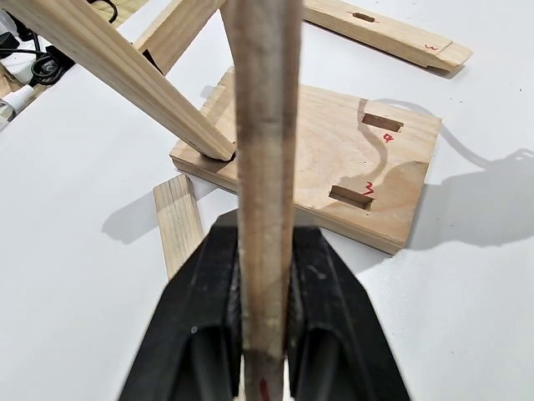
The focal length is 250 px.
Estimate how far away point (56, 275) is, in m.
0.252
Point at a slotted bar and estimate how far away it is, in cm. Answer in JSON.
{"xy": [388, 34], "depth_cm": 31.0}
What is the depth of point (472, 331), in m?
0.194
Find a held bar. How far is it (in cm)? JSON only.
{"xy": [265, 125], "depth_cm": 4.9}
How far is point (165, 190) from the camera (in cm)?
24.9
